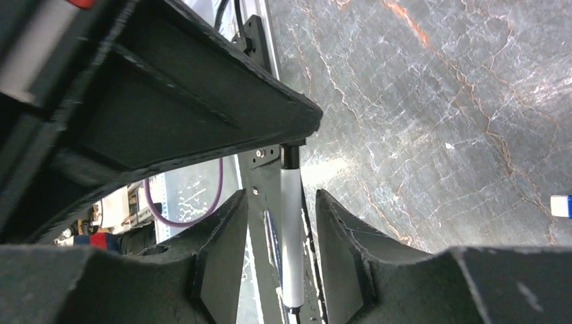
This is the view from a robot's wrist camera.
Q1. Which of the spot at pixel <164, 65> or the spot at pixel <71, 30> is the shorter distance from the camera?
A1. spot at pixel <71, 30>

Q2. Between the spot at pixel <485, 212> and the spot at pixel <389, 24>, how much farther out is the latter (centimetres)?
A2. 5.2

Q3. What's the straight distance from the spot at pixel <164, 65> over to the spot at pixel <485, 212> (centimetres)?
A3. 21.0

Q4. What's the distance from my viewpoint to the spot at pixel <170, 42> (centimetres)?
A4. 9.9

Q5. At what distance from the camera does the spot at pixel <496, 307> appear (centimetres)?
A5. 3.0

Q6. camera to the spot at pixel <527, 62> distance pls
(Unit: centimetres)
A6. 17.5

